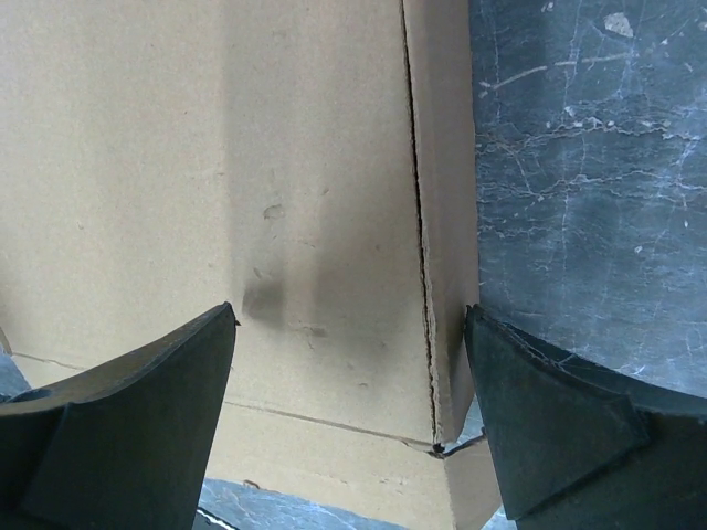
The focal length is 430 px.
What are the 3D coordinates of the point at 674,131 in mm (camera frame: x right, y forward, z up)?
(103, 136, 43)

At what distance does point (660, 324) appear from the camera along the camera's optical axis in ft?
0.52

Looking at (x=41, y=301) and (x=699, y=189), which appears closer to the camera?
(x=699, y=189)

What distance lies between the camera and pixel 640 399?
0.231 ft

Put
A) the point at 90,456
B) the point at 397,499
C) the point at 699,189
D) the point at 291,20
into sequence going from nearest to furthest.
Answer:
the point at 90,456
the point at 291,20
the point at 699,189
the point at 397,499

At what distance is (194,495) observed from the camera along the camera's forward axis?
0.11 metres

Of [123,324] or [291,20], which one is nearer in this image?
[291,20]

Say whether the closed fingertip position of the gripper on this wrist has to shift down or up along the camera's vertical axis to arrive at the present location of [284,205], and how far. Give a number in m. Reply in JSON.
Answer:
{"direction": "up", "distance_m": 0.036}

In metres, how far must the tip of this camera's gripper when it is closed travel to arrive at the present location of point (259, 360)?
0.04

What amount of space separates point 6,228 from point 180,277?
0.11m

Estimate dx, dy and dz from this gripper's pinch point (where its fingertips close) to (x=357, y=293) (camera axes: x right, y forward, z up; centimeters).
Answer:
(0.3, -1.0, 0.8)

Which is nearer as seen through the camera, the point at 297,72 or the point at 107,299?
the point at 297,72

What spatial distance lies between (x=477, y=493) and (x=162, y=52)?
0.649 feet

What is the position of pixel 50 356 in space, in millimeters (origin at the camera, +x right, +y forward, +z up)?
(-162, 229, -48)

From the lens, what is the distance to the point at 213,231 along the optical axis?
0.15 m

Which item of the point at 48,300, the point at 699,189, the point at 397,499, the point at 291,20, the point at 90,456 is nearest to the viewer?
the point at 90,456

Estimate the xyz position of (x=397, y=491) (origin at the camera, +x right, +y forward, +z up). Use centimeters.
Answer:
(1.8, 17.2, -9.0)

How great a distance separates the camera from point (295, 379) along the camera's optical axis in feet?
0.54

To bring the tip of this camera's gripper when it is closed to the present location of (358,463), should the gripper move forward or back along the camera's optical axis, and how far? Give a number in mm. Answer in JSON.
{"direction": "forward", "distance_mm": 22}

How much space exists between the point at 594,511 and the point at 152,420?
0.09 metres

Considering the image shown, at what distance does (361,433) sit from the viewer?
16.3cm

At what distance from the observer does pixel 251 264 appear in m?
0.15

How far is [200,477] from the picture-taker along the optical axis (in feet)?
0.37

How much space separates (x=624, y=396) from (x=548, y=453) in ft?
0.07

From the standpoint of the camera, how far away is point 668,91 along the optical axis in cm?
13.3

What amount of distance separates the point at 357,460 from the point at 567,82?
0.16 m

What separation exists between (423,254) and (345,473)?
0.343 ft
